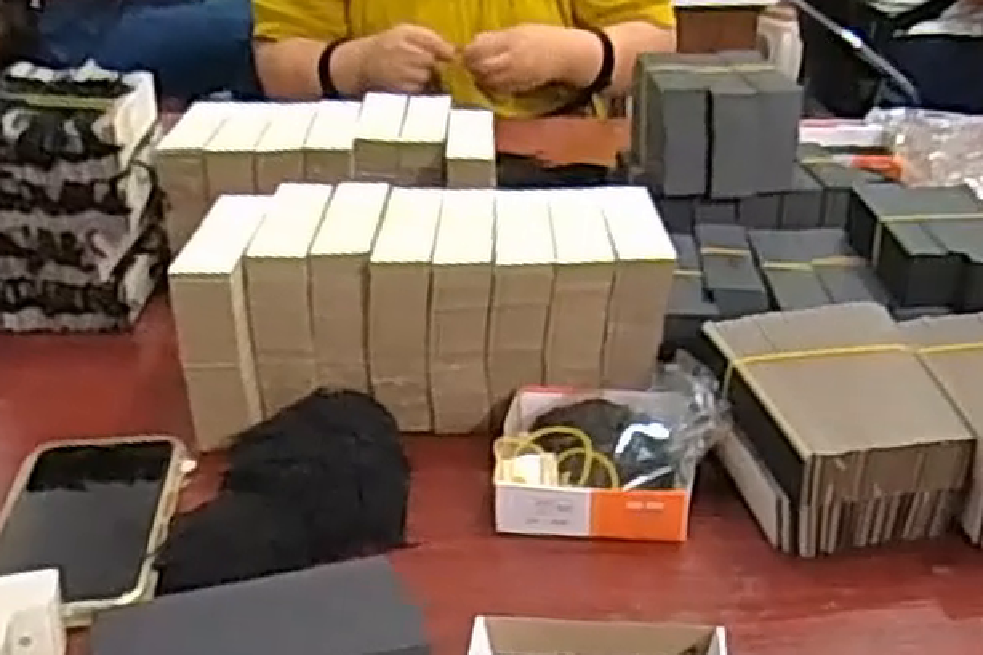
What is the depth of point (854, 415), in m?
0.591
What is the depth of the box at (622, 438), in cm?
63.1
